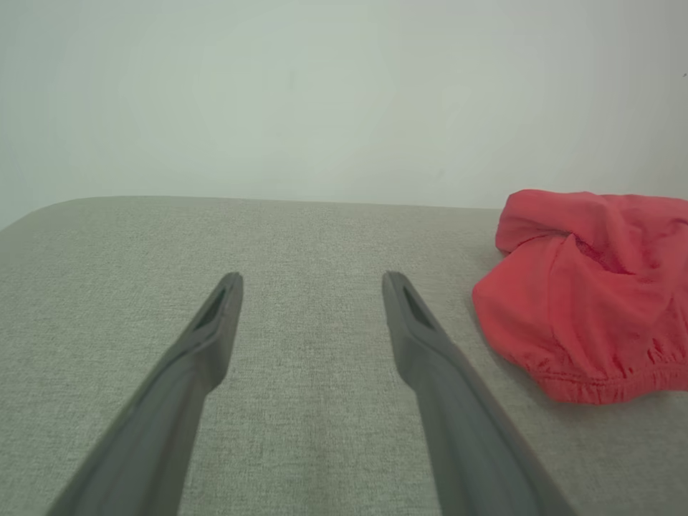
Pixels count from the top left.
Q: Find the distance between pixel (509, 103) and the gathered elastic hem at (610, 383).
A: Best guess: 532 mm.
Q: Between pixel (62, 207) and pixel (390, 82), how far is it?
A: Looks like 504 mm.
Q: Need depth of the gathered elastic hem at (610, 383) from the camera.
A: That's 192 mm.
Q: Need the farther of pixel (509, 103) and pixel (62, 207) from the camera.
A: Pixel (509, 103).
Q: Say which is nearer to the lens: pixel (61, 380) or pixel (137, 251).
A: I'd say pixel (61, 380).
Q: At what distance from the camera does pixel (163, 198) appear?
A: Estimated at 446 mm.
